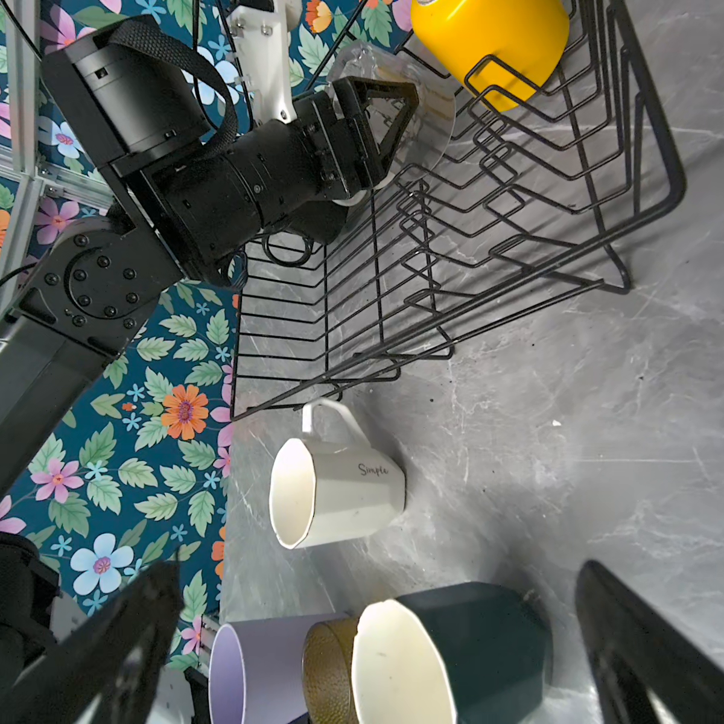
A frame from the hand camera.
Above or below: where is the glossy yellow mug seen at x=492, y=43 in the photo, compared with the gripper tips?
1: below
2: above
2
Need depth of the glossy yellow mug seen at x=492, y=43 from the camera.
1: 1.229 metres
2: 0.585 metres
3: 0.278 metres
3
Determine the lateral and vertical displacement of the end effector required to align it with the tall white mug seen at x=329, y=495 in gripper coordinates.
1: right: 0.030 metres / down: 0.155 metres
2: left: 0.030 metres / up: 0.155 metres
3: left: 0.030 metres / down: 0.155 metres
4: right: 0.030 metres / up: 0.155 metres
3
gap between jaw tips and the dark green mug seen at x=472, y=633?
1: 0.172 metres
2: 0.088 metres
1
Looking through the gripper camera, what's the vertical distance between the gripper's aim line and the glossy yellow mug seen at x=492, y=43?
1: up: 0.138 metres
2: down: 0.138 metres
1
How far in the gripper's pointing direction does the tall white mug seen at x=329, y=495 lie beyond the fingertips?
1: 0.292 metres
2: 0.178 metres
2
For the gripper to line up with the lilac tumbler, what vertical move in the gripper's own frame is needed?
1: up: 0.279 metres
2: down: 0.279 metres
2
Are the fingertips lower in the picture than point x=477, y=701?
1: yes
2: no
2
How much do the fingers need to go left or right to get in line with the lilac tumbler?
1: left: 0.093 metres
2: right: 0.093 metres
1
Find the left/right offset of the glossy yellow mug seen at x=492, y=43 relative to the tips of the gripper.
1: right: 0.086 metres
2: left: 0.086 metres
1
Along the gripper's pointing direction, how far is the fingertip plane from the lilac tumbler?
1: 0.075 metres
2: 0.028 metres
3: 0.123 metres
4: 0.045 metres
3
